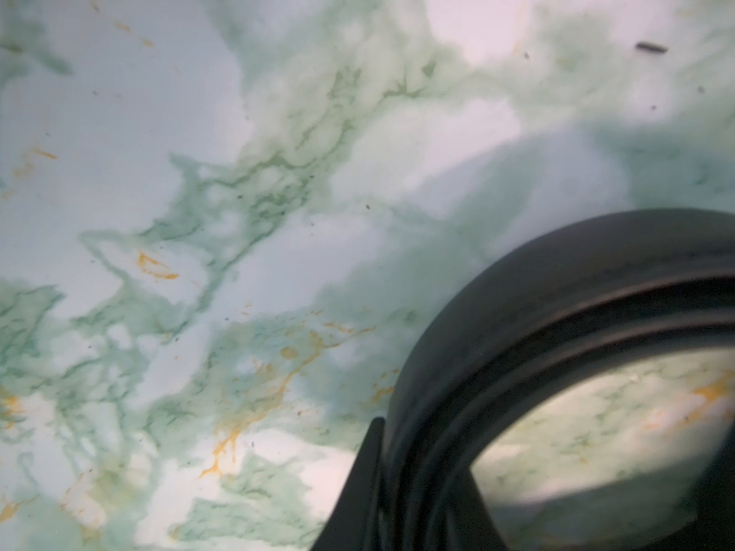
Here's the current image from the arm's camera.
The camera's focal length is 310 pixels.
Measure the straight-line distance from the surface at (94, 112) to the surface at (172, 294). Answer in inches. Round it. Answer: 2 inches
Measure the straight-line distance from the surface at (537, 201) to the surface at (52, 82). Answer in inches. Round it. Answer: 5 inches
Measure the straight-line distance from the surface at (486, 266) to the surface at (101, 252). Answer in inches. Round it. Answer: 4 inches
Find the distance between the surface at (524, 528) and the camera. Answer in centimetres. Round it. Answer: 11 centimetres
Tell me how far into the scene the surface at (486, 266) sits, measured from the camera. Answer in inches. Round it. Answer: 3 inches
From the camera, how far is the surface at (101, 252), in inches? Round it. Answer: 4 inches
